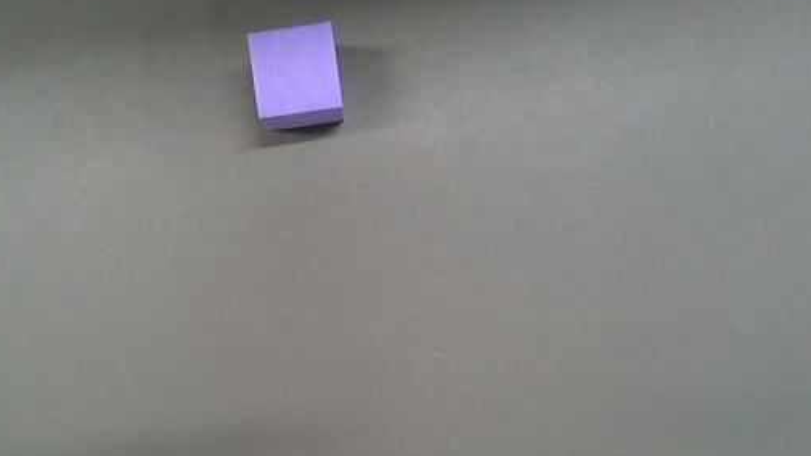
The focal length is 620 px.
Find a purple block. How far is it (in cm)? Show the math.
Pixel: (296, 74)
Edge pixels: (255, 82), (337, 71)
Size in the image = sqrt((337 - 255)^2 + (82 - 71)^2) = 83 px
Physical size: about 6.0 cm
Depth = focal length * physical size / size in the image = 620 * 6.0 / 83 = 44.8 cm
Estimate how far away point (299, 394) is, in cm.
53.8
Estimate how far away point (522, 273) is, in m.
0.52
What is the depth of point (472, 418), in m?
0.54
